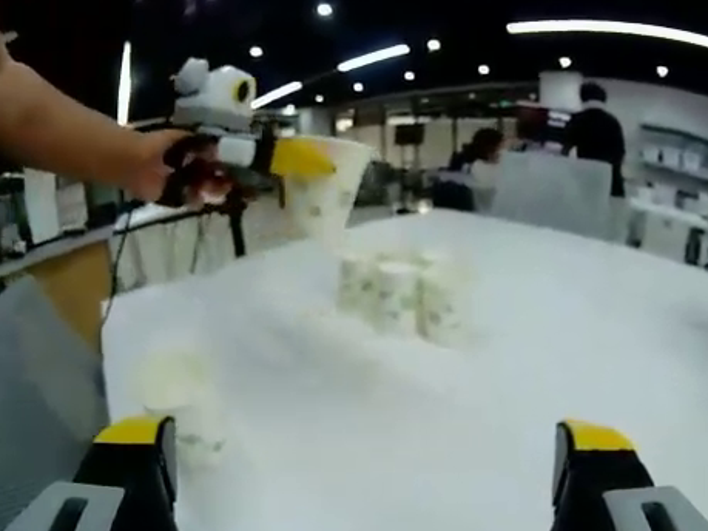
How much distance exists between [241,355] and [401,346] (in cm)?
19.8

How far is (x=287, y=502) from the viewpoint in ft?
0.614

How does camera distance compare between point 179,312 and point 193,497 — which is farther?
point 179,312

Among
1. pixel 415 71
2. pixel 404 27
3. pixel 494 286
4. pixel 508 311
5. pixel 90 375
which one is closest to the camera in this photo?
pixel 90 375

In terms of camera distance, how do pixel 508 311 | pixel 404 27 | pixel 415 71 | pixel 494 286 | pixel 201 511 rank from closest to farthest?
pixel 201 511 < pixel 508 311 < pixel 494 286 < pixel 404 27 < pixel 415 71

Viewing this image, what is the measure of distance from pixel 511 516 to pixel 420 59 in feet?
20.190

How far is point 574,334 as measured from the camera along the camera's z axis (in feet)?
1.216

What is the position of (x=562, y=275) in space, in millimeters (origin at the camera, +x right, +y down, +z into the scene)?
(427, 17, 572)

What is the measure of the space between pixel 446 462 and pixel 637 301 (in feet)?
1.684

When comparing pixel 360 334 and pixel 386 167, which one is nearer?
pixel 360 334

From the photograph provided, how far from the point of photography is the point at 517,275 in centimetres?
58.4

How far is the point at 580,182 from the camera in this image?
87.7 cm

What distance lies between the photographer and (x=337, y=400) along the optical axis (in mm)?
298

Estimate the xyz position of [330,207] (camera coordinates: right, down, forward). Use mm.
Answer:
(-19, -47, 264)

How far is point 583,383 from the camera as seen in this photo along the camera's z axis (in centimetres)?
27.5

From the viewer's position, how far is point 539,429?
232 mm

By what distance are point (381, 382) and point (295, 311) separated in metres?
0.209

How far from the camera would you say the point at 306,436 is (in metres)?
0.254

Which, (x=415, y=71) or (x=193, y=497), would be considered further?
(x=415, y=71)

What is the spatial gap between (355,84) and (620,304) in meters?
5.831

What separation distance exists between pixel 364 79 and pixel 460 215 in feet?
16.654

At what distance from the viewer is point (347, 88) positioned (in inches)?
207.10

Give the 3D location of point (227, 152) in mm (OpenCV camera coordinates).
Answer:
(-103, -93, 241)
